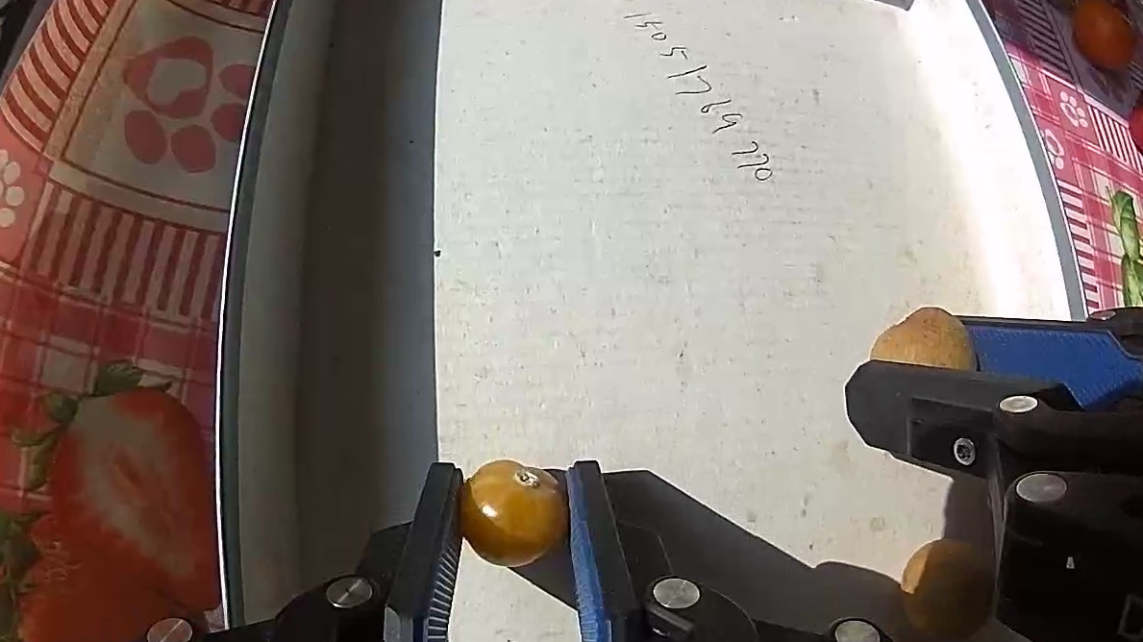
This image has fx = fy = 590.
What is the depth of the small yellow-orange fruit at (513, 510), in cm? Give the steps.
Physical size ≈ 2.1 cm
Opposite edges: (513, 460), (513, 567)
Size in the image = 567 − 460 = 107 px
Depth = focal length × physical size ÷ size in the image = 590 × 2.1 ÷ 107 = 11.6 cm
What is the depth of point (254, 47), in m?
0.160
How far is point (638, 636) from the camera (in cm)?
7.3
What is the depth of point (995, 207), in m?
0.136
